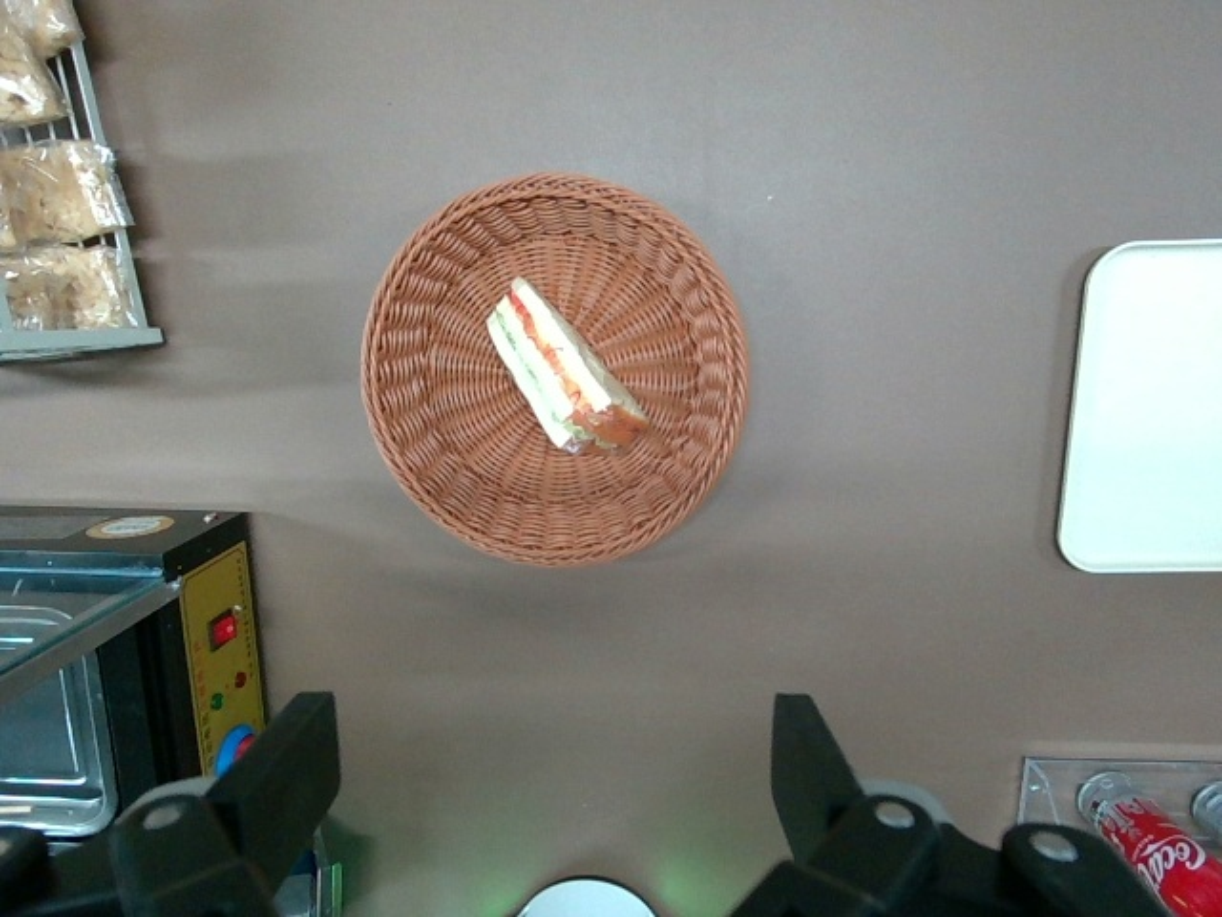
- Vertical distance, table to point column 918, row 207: 0.0cm.
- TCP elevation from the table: 46.0cm.
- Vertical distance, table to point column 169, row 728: 12.9cm.
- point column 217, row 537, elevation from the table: 5.4cm.
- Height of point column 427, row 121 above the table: 0.0cm.
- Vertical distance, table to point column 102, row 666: 13.4cm.
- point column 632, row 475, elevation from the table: 1.5cm.
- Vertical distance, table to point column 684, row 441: 2.2cm.
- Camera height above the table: 60.8cm.
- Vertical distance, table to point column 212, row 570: 6.9cm.
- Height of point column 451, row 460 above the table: 1.6cm.
